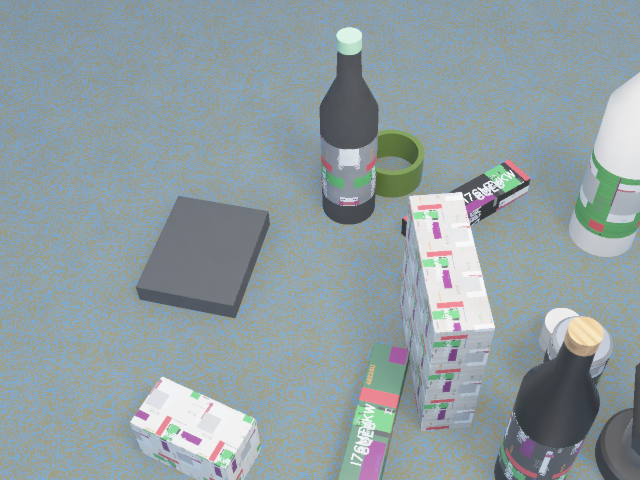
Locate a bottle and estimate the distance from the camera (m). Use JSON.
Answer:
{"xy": [349, 137], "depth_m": 1.073}

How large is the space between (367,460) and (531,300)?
1.085 feet

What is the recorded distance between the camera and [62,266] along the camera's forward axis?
1.172m

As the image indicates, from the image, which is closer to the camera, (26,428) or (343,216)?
(26,428)

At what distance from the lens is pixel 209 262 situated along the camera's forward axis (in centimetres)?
113.2

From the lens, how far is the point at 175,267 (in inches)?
44.40

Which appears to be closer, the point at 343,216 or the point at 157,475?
the point at 157,475

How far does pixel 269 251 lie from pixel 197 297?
135 millimetres

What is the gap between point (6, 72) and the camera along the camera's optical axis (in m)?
1.436

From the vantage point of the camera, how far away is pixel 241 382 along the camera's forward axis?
105.1 centimetres

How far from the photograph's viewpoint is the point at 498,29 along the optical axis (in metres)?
1.477

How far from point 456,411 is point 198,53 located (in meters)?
0.797

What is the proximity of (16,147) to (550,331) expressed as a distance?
847 mm

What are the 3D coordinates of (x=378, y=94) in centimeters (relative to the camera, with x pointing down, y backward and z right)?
(-23.7, -137.9, 9.5)

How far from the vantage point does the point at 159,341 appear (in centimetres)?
109.1

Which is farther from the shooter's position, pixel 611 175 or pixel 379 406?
pixel 611 175

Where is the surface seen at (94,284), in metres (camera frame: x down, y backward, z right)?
(0.060, -1.151, -0.306)

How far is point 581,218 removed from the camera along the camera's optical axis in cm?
113.9
